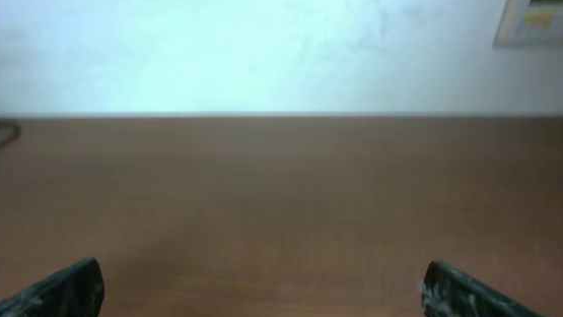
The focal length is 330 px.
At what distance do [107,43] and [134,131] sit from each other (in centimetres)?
17.4

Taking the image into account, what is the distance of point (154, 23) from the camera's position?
589mm

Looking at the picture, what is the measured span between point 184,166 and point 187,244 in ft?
0.56

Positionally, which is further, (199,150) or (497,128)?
(497,128)

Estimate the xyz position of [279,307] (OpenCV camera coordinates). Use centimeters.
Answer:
(-0.2, 14.7, 32.4)

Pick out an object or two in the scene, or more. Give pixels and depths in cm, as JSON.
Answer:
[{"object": "panel", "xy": [546, 9], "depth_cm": 54.7}]

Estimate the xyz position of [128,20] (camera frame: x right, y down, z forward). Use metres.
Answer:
(-0.281, -0.252, 0.586)

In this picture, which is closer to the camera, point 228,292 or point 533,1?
point 228,292

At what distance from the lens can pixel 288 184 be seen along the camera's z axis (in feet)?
1.60

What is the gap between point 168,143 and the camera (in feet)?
1.94

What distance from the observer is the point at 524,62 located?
0.60 m

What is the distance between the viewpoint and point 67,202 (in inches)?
18.00

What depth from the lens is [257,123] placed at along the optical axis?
0.65m

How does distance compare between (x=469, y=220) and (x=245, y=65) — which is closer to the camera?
(x=469, y=220)

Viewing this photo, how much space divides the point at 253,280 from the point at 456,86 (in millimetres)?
525

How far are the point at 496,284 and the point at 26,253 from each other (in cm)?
53.1

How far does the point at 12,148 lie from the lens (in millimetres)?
587

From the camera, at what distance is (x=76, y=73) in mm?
641
